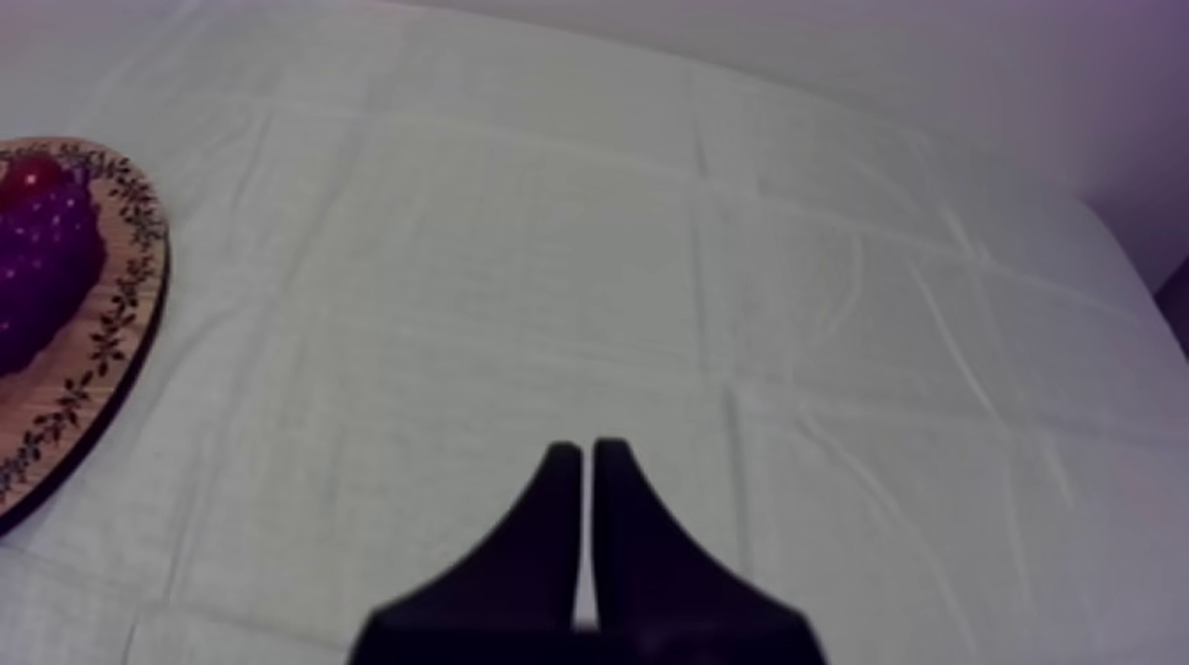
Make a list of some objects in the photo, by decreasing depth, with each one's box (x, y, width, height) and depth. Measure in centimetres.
white tablecloth: [0, 0, 1189, 665]; 38.7 cm
purple grape bunch: [0, 170, 106, 205]; 25.3 cm
round wooden board: [0, 138, 168, 396]; 24.0 cm

